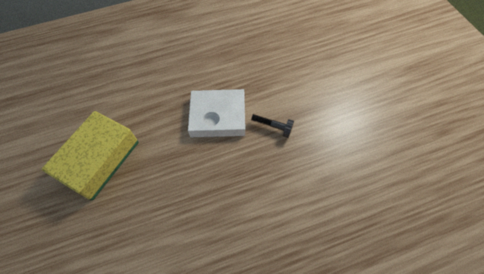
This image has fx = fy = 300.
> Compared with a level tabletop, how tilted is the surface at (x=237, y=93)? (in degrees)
0 deg
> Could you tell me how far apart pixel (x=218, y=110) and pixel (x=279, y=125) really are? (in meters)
0.083 metres
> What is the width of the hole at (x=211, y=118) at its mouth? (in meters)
0.022 metres
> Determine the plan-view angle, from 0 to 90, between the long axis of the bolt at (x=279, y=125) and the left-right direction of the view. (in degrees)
21 deg
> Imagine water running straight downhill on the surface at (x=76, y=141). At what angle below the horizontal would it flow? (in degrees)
0 deg
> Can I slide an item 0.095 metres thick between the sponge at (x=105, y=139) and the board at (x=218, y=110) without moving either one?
no
